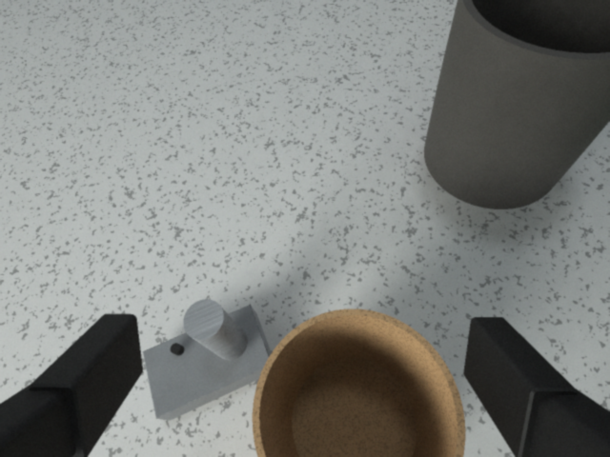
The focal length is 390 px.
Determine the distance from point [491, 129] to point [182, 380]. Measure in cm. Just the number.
22
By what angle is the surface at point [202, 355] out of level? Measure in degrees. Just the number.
0
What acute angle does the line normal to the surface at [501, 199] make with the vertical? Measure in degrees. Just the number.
88
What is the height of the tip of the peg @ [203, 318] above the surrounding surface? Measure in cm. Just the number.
5
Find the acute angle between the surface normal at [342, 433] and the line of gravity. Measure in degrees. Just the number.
0
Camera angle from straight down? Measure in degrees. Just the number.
30
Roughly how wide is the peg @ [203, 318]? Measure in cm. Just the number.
2
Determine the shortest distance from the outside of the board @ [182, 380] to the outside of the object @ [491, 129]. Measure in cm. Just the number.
16
